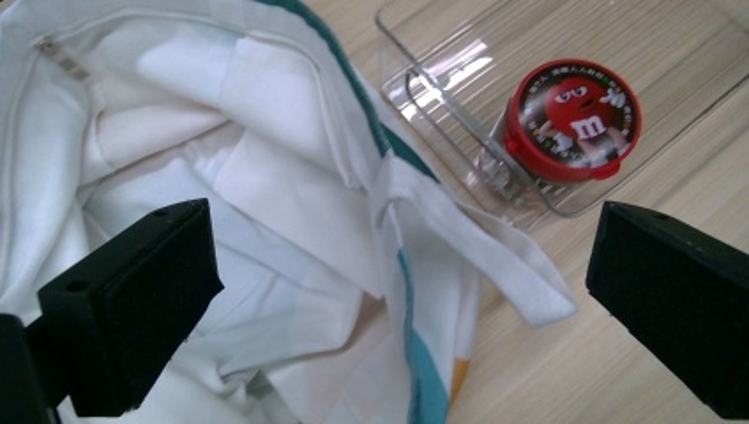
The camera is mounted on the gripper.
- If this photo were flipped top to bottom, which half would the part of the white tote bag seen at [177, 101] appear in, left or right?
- Left
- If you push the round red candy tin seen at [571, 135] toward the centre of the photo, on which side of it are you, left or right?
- Right
